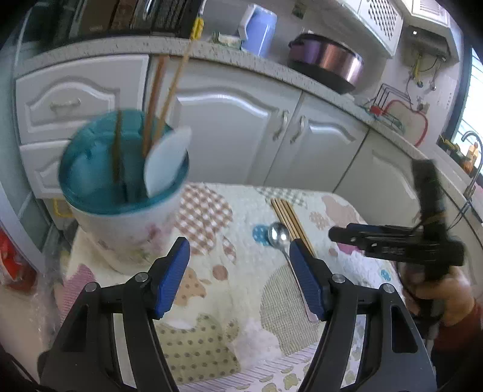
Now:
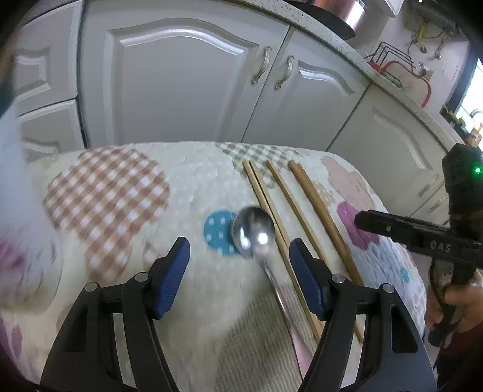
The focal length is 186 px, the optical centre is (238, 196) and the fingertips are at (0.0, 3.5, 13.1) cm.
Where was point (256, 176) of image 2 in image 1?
[279, 207]
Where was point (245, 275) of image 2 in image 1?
[274, 255]
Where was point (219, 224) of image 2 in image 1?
[260, 231]
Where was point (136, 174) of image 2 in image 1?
[211, 201]
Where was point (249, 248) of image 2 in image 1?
[276, 242]
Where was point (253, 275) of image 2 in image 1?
[279, 256]
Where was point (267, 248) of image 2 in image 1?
[286, 242]
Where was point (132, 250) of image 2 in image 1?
[216, 240]
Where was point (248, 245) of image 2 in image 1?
[276, 240]
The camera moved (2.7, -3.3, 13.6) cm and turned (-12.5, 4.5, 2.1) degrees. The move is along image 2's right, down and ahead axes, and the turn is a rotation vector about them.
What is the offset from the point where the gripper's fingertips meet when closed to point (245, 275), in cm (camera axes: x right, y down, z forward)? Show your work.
Match in image 1: (274, 255)
Lens distortion: small
With the camera's turn undone = (274, 255) rotated by (12.5, -4.5, -2.1) degrees = (259, 211)
Parallax in y = 211 - 275 = -64 px
Pixels from centre = 211 - 196 = 15 px
Depth = (focal length * move down - pixels from centre * move ahead) / parallax = (186 * (-3.3) - 15 * 13.6) / (-64) = (-613.8 - 204) / (-64) = -817.8 / (-64) = 12.8 cm
Right of the camera: about 0.5 cm
Down from the camera: about 5.8 cm
Offset = (right, down, depth) - fingertips = (0.5, 5.8, 12.8) - (0.0, 3.5, 13.1) = (0.5, 2.3, -0.3) cm
Between the fingers? no
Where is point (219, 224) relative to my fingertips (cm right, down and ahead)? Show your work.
Match in image 1: (260, 231)
Lens distortion: small
With the camera's turn undone = (260, 231) rotated by (12.5, -4.5, -2.1) degrees = (246, 189)
Parallax in y = 189 - 224 = -35 px
Pixels from centre = 189 - 196 = -7 px
Depth = (focal length * move down - pixels from centre * move ahead) / parallax = (186 * (-3.3) - (-7) * 13.6) / (-35) = (-613.8 - (-95.2)) / (-35) = -518.6 / (-35) = 14.8 cm
Right of the camera = (x - centre x) * depth / focal length = (219 - 238) * 14.8 / 186 = -1.5 cm
Down from the camera = (y - centre y) * depth / focal length = (224 - 196) * 14.8 / 186 = 2.2 cm
Offset = (right, down, depth) - fingertips = (-1.5, 2.2, 14.8) - (0.0, 3.5, 13.1) = (-1.5, -1.3, 1.7) cm
Between the fingers? no
